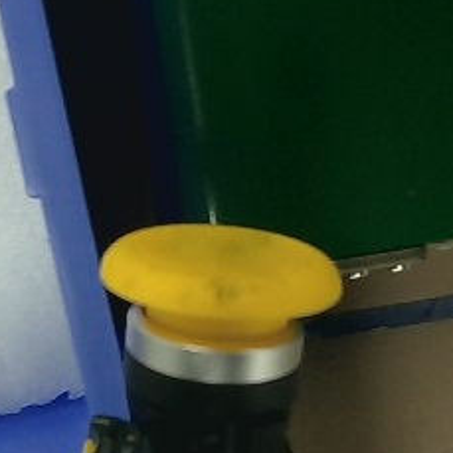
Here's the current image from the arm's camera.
<question>Camera distance of the yellow-capped button near x=212, y=287 in cm? Number only.</question>
<answer>15.2</answer>
<question>What is the longest measurement of the yellow-capped button near x=212, y=287 in cm? Number only.</question>
<answer>4.2</answer>
